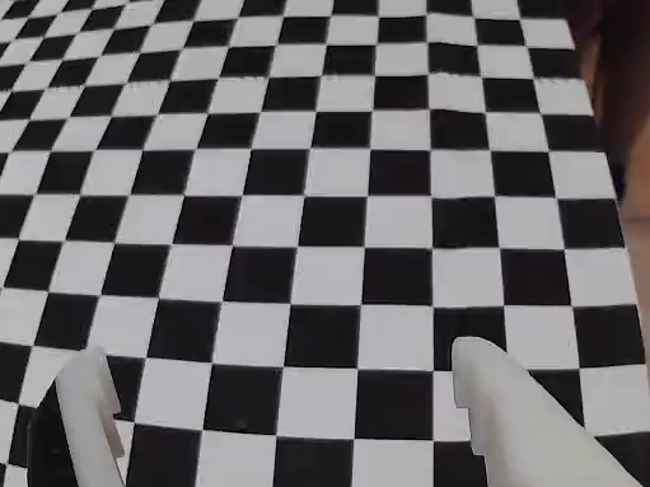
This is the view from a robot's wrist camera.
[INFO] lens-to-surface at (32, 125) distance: 25.3 centimeters
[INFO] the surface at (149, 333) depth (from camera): 19.5 centimeters
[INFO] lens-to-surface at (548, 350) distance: 18.4 centimeters
